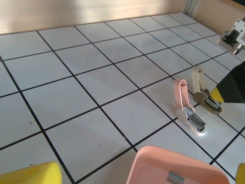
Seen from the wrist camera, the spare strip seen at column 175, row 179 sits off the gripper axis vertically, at 143 mm down.
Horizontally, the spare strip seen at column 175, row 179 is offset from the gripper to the right.
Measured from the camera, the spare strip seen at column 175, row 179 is 267 mm away.
